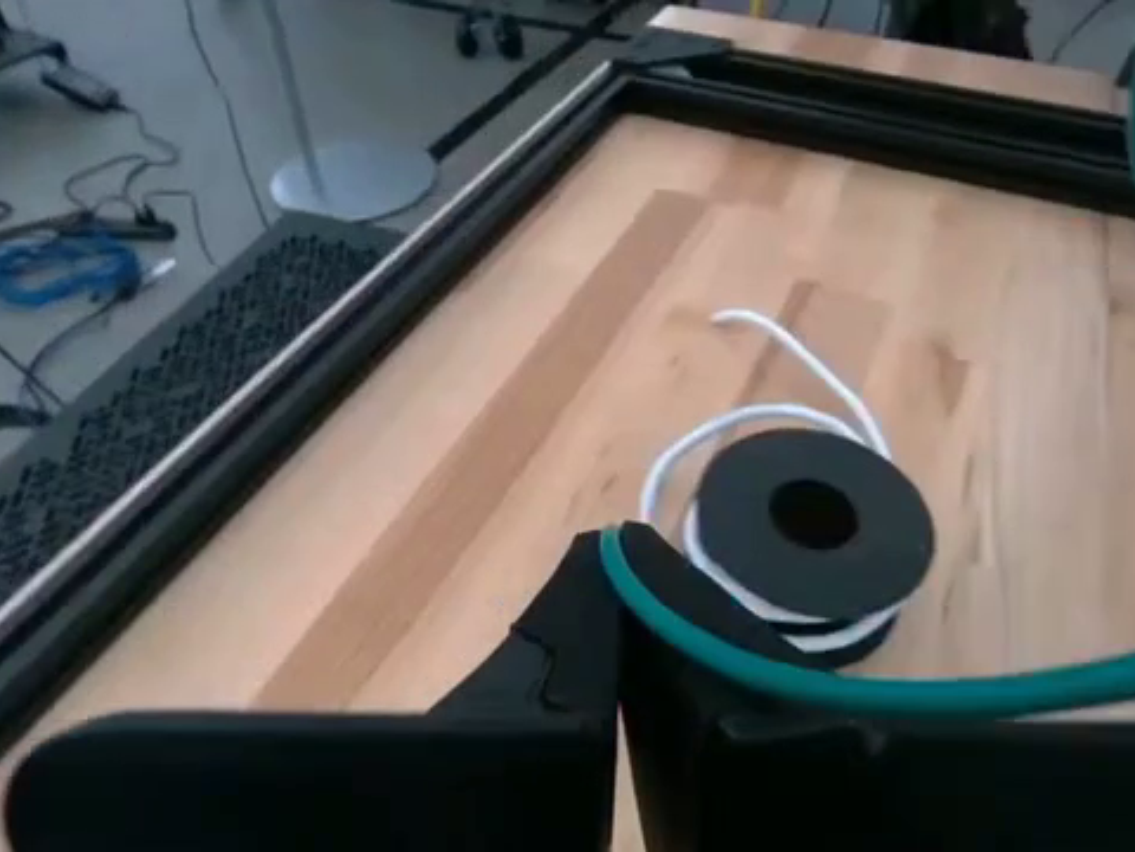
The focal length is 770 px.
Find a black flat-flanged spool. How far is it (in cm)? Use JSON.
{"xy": [816, 531], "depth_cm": 23.1}
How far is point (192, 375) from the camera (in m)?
0.589
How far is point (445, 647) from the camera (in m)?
0.235
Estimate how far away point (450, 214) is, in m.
0.358
